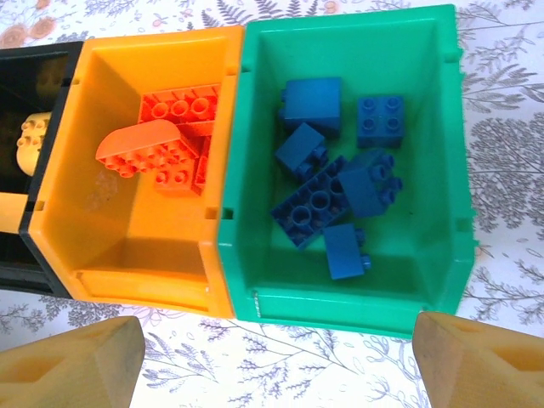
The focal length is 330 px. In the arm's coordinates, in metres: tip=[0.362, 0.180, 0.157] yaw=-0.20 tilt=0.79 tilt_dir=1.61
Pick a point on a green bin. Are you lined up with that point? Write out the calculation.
Green bin: at (403, 53)
Spot straight below the gripper: (319, 321)
Offset right in the image ~ 0.063 m
Offset up in the image ~ 0.154 m
Image right, in the arm's axes = (cos(yaw), sin(yaw)) = (cos(-0.20), sin(-0.20)) = (0.980, -0.199)
Image up, in the arm's axes = (-sin(yaw), cos(yaw)) = (0.199, 0.980)
Move = offset right * image right + offset up * image up = 0.063 * (0.980, -0.199) + 0.154 * (0.199, 0.980) = (0.092, 0.138) m
Target = tip + move = (0.362, 0.180) + (0.092, 0.138) = (0.454, 0.318) m
Distance to move = sqrt(0.092**2 + 0.138**2) = 0.166 m
Lined up (within 0.02 m)? 0.166 >= 0.02, so no
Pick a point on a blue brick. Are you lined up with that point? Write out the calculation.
Blue brick: at (380, 114)
Spot straight below the gripper: (319, 321)
Offset right in the image ~ 0.049 m
Offset up in the image ~ 0.134 m
Image right, in the arm's axes = (cos(yaw), sin(yaw)) = (cos(-0.20), sin(-0.20)) = (0.980, -0.199)
Image up, in the arm's axes = (-sin(yaw), cos(yaw)) = (0.199, 0.980)
Move = offset right * image right + offset up * image up = 0.049 * (0.980, -0.199) + 0.134 * (0.199, 0.980) = (0.075, 0.122) m
Target = tip + move = (0.362, 0.180) + (0.075, 0.122) = (0.437, 0.302) m
Distance to move = sqrt(0.075**2 + 0.122**2) = 0.143 m
Lined up (within 0.02 m)? 0.143 >= 0.02, so no
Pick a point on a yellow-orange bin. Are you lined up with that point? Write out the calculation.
Yellow-orange bin: at (121, 242)
Spot straight below the gripper: (319, 321)
Offset right in the image ~ -0.156 m
Offset up in the image ~ 0.059 m
Image right, in the arm's axes = (cos(yaw), sin(yaw)) = (cos(-0.20), sin(-0.20)) = (0.980, -0.199)
Image up, in the arm's axes = (-sin(yaw), cos(yaw)) = (0.199, 0.980)
Move = offset right * image right + offset up * image up = -0.156 * (0.980, -0.199) + 0.059 * (0.199, 0.980) = (-0.141, 0.089) m
Target = tip + move = (0.362, 0.180) + (-0.141, 0.089) = (0.221, 0.269) m
Distance to move = sqrt((-0.141)**2 + 0.089**2) = 0.167 m
Lined up (within 0.02 m)? 0.167 >= 0.02, so no
